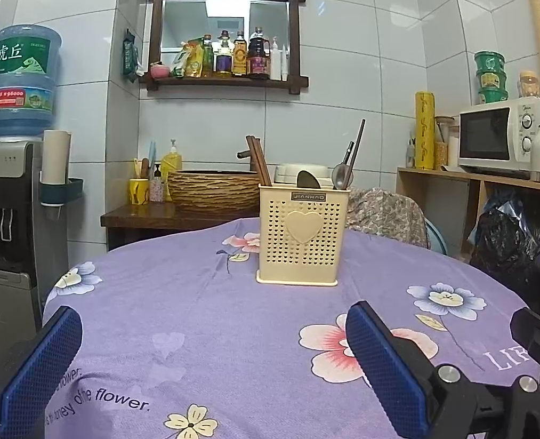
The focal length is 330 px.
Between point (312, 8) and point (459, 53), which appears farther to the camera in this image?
point (312, 8)

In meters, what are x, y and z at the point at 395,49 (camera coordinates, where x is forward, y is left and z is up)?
(1.489, -0.707, 0.881)

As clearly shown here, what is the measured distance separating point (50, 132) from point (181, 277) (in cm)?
66.4

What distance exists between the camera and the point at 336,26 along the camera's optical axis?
56.43 inches

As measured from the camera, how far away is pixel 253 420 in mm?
223

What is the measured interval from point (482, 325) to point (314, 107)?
1.313 metres

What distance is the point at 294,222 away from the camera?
0.501 m

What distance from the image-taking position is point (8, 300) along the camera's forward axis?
0.783 metres

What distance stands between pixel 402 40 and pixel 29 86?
1.742 metres

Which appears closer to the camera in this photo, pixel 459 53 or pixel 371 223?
pixel 371 223

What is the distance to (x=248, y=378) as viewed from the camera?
276 mm

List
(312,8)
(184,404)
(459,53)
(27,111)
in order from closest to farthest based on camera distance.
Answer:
1. (184,404)
2. (27,111)
3. (459,53)
4. (312,8)

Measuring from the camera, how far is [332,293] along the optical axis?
49.5cm

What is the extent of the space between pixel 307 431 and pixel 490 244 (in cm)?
91.7

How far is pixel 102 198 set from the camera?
3.467 feet

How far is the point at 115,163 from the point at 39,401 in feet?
4.026

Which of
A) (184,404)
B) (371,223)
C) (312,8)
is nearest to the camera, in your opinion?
(184,404)

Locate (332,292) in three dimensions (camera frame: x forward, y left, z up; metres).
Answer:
(0.495, -0.099, -0.112)

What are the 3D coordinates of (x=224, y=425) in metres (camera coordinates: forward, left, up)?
(0.213, 0.029, -0.157)

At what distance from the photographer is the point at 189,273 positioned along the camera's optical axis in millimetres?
534

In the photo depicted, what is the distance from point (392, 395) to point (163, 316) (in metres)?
0.349

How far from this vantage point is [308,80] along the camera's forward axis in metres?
1.431

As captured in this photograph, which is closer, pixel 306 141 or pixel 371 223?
pixel 371 223
